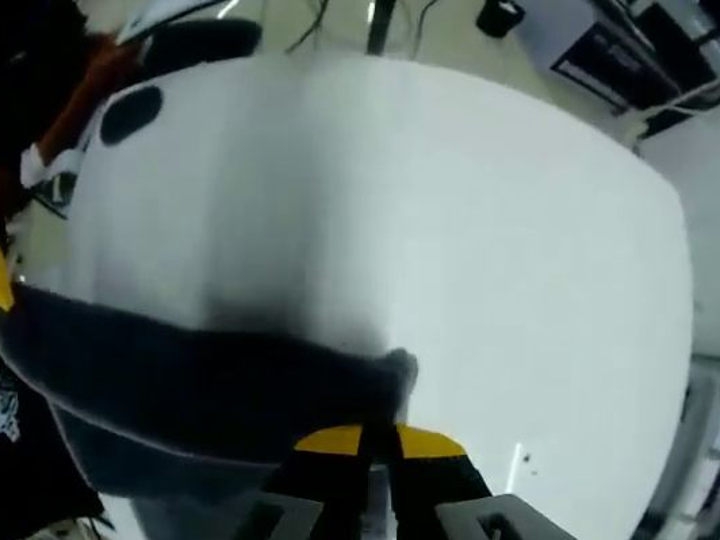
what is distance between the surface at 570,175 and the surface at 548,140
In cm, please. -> 5.5 centimetres.
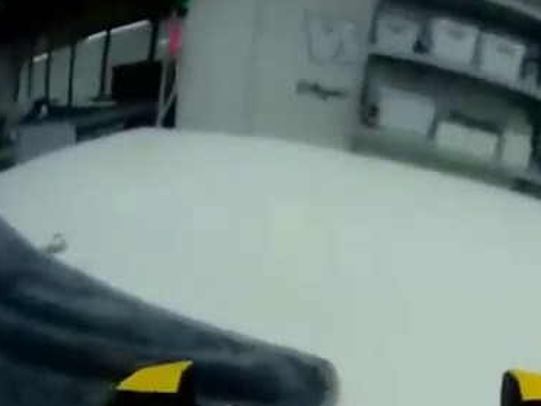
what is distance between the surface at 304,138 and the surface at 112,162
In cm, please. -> 213.7 centimetres.
